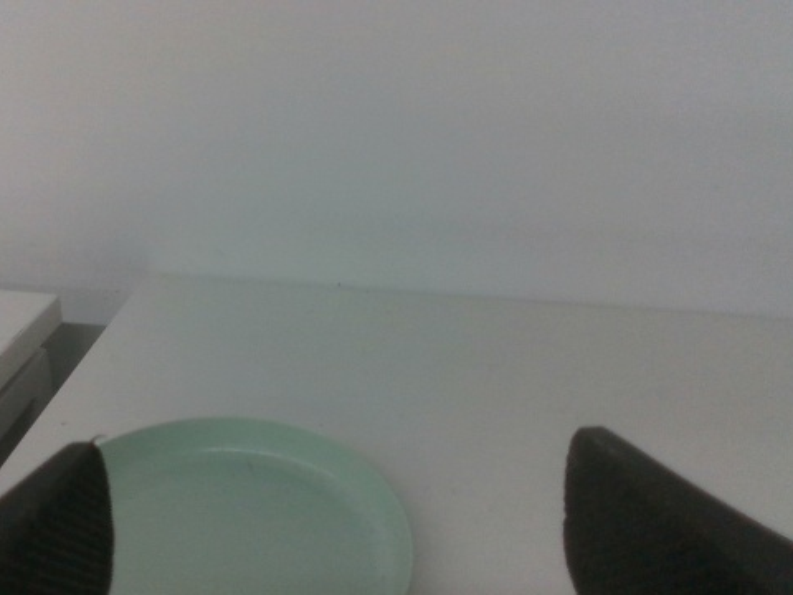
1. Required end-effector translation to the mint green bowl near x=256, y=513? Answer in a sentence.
I can touch the mint green bowl near x=256, y=513 with my fingertips by moving 3.4 centimeters left, 17.6 centimeters down and 23.0 centimeters forward.
